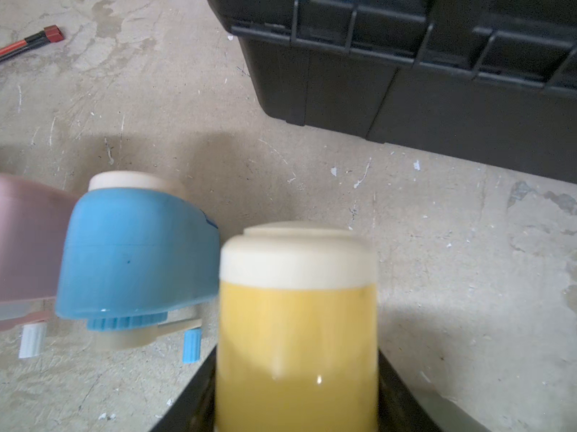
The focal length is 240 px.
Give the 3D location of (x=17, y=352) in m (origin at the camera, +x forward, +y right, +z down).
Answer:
(0.186, -0.196, 0.093)

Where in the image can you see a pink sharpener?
(3, 254)

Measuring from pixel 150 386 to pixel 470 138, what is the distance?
282mm

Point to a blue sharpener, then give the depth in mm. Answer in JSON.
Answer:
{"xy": [134, 257], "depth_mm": 113}

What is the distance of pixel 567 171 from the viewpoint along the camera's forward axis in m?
0.18

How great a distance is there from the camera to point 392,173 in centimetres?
20.2

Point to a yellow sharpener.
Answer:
[295, 299]

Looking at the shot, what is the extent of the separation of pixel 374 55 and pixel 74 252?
0.526 ft

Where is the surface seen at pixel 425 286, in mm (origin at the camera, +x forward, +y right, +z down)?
(182, 105, 50)

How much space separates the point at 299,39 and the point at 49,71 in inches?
10.57

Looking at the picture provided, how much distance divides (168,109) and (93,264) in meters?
0.16

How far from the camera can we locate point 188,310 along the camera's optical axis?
18.6 cm

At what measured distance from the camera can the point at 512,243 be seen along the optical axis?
0.611 ft

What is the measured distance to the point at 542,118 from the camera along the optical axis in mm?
133

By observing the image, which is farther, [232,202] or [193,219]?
[232,202]

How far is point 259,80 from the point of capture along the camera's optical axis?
168 mm

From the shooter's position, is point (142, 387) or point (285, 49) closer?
point (285, 49)

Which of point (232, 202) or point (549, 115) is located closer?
point (549, 115)

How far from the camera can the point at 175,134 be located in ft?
0.72

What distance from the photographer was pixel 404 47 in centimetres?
10.9
